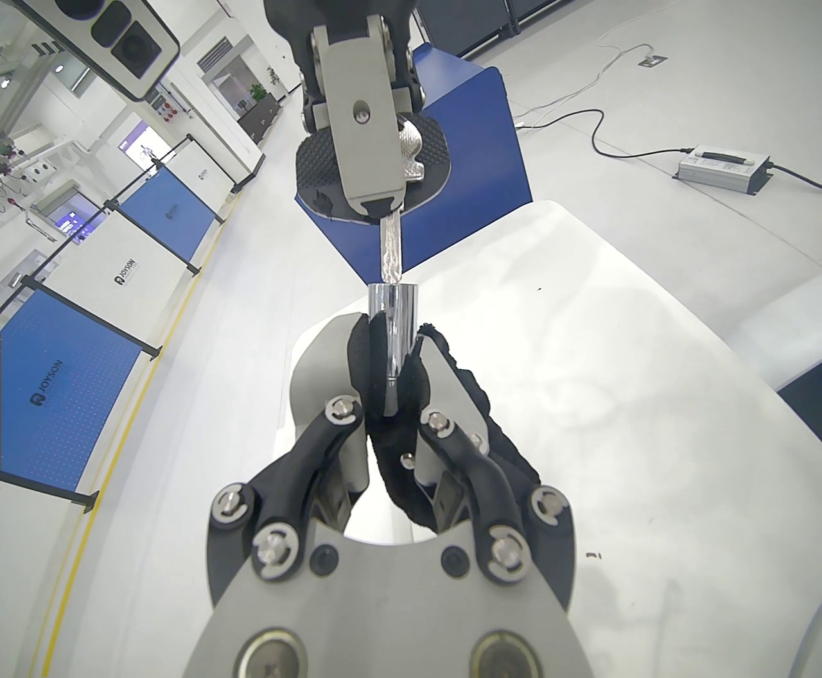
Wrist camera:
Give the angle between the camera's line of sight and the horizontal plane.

43°.

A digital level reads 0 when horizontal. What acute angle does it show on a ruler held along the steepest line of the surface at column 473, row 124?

88°.

